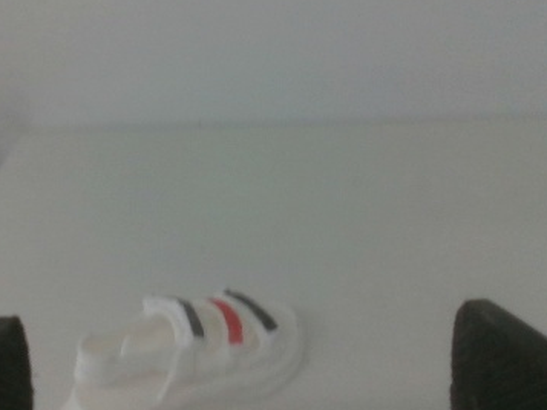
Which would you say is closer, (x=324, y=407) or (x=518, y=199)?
(x=324, y=407)

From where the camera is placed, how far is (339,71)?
63.7cm

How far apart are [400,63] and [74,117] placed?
1.014 ft

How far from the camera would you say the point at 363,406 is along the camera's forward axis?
350mm

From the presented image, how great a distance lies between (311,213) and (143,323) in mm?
197

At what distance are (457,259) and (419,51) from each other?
24.4 cm

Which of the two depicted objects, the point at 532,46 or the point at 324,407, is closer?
the point at 324,407

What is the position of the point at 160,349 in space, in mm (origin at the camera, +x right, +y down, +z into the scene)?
(-56, 71, 339)

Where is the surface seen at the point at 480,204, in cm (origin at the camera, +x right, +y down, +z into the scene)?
(15.2, -0.1, 52.4)

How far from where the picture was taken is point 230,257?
0.469 metres

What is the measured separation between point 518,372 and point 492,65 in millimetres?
587

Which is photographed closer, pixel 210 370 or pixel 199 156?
pixel 210 370

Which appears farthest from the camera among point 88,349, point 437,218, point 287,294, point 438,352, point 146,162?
point 146,162

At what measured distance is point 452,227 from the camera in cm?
49.6

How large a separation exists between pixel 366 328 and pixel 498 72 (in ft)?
1.128

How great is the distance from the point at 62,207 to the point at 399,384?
302 mm

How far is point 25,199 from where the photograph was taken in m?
0.553

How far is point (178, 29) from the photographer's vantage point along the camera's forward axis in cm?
61.2

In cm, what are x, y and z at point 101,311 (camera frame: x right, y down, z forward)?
(-10.5, 6.5, 41.9)

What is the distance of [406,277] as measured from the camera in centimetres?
44.3

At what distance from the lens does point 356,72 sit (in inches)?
25.12

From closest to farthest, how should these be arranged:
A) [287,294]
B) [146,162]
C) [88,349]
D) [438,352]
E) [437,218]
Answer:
1. [88,349]
2. [438,352]
3. [287,294]
4. [437,218]
5. [146,162]

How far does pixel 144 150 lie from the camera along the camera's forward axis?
2.060ft
